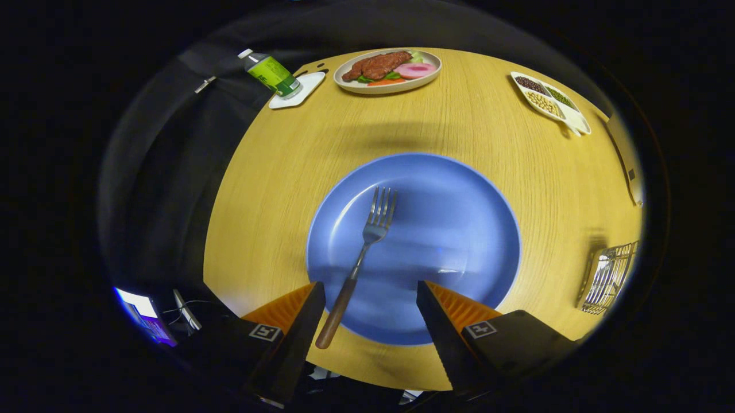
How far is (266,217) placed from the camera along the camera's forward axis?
25.0cm

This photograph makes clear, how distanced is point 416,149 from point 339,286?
19.5cm

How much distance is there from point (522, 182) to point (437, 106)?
16.1 cm

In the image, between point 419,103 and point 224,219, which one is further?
point 224,219

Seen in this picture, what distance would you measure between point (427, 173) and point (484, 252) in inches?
4.19

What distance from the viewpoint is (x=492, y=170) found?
0.563ft

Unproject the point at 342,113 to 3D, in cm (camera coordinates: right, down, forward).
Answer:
(-4.7, -18.3, 25.6)

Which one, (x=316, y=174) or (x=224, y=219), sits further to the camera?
(x=224, y=219)

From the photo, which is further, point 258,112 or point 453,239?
point 258,112

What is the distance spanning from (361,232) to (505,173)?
0.177 m

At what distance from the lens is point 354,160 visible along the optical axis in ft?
0.739

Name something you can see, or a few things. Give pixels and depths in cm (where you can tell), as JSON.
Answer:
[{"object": "fork", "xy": [360, 261], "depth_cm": 18.5}, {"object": "green bottle", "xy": [270, 73]}, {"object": "blue plate", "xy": [459, 229], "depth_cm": 16.6}, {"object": "wire cutlery holder", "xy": [610, 278]}, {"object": "lit screen", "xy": [144, 318]}]

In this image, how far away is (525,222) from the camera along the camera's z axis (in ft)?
0.488

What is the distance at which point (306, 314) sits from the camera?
0.315ft

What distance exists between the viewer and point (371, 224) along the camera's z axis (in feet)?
0.628

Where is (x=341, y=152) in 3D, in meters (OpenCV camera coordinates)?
(-0.041, -0.094, 0.235)

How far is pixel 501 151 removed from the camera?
0.563 feet

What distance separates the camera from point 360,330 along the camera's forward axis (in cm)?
15.4
